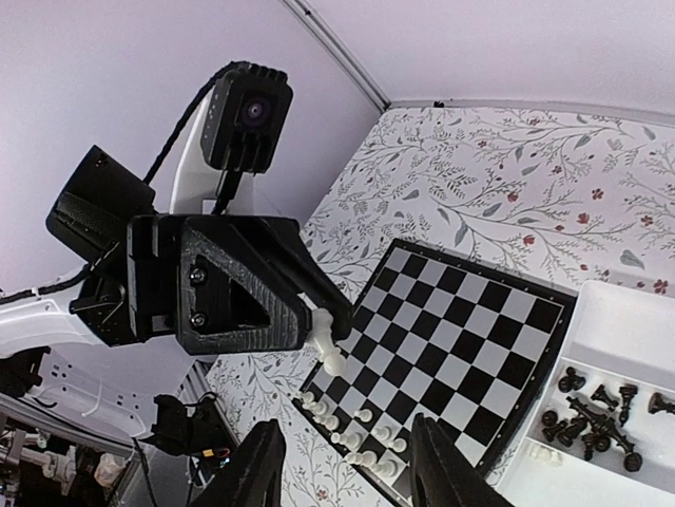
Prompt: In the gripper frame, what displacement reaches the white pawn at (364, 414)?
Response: 2.9 cm to the right, then 25.2 cm down, then 21.2 cm forward

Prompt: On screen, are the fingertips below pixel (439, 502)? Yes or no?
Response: no

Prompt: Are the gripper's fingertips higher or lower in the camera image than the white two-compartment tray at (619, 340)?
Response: lower

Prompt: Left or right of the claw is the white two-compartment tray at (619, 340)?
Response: right

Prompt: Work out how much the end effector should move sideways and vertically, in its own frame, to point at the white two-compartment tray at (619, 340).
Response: 26.9 cm to the right, then 10.4 cm down

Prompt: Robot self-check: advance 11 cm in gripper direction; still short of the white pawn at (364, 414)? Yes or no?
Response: yes

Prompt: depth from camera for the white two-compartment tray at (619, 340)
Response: about 26.7 cm

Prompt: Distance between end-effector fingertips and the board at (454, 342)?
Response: about 31.5 cm

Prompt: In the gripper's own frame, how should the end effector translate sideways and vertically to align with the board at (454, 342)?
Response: 12.7 cm to the right, then 16.5 cm down

